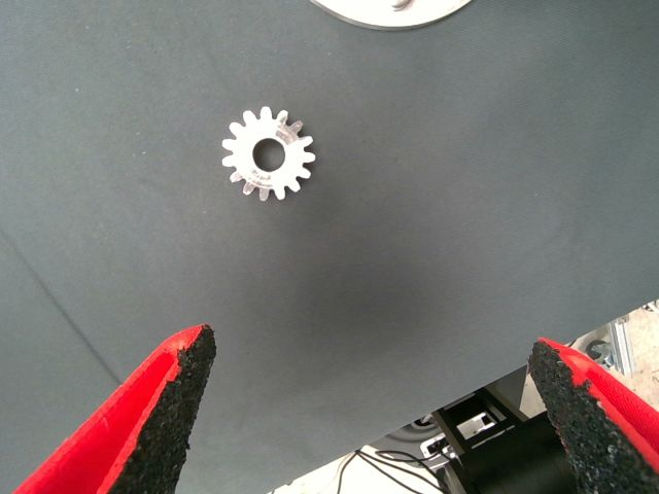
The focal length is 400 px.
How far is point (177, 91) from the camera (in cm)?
18.9
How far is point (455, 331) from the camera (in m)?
0.24
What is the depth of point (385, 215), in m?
0.22
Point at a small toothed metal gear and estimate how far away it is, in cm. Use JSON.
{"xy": [266, 128], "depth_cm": 17.7}
